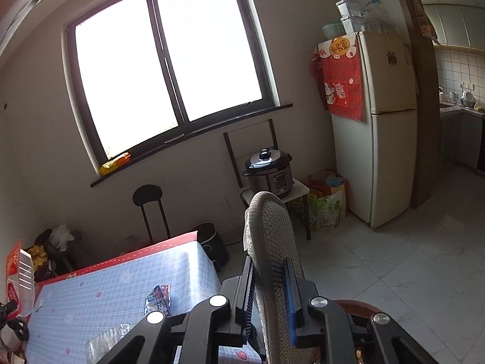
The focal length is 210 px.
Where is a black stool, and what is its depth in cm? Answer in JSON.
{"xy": [146, 194], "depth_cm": 112.5}
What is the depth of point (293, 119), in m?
1.451
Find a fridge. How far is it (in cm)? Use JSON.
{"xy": [375, 148], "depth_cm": 109.3}
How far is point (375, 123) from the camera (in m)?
1.001
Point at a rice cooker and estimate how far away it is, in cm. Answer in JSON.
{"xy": [267, 171], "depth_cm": 114.8}
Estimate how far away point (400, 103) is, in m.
0.973
